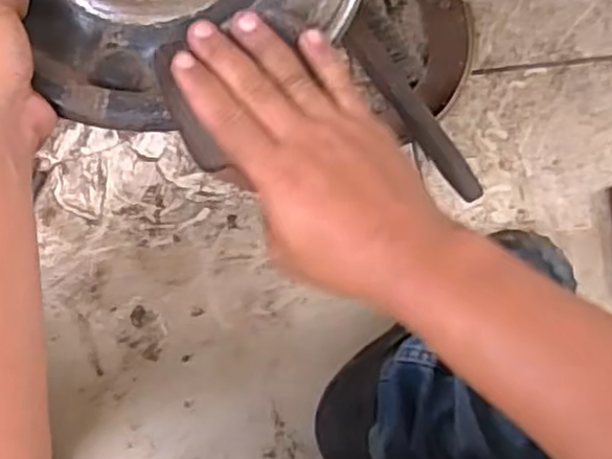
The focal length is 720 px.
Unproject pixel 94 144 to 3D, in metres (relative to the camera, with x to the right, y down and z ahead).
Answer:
(-0.208, -0.082, 0.675)

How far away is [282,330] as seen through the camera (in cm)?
70.5

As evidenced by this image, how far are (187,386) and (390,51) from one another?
36.8cm

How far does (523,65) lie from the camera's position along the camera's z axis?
79.0 cm

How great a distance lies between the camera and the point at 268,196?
1.193 feet

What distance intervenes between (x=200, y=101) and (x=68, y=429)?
404 mm

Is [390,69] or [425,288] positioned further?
[390,69]

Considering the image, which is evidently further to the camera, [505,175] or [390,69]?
[505,175]

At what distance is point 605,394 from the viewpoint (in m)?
0.311

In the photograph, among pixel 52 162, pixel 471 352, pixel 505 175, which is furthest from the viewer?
pixel 505 175

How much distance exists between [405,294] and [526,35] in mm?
535

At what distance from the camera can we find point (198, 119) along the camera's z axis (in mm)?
366

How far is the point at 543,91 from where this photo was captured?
795mm

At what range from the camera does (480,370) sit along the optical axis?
337mm

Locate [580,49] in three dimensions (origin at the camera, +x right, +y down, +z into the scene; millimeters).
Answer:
(275, -191, 802)

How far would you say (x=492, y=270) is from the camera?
0.341 metres

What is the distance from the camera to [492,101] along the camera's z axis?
0.779 metres

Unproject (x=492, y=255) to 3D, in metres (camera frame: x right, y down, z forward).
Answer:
(0.078, 0.009, 0.345)

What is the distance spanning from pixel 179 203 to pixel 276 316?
5.53 inches

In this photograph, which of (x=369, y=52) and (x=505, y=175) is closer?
(x=369, y=52)

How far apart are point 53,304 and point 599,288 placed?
0.526 meters

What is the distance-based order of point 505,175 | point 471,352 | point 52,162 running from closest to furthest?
point 471,352, point 52,162, point 505,175

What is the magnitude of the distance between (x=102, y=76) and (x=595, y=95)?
23.11 inches
